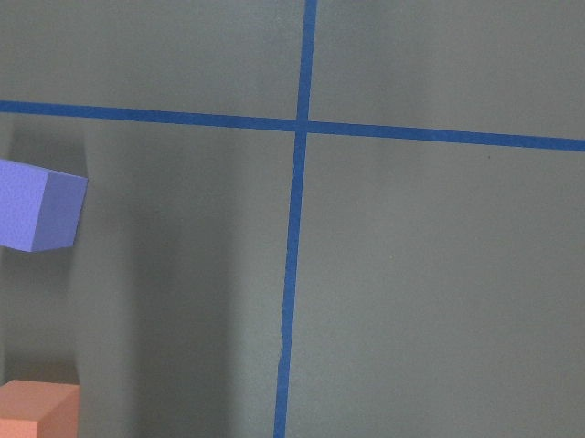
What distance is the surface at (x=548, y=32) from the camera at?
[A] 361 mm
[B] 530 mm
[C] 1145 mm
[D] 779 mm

A

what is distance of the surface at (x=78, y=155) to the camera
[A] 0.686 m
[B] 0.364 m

B

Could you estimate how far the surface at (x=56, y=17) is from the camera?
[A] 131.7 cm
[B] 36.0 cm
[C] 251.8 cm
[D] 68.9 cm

B

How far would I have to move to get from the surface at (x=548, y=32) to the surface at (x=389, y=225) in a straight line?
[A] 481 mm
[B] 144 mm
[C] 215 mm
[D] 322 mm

C

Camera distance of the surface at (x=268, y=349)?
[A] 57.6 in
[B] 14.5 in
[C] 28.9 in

B

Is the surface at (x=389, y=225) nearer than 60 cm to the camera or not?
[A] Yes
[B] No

A

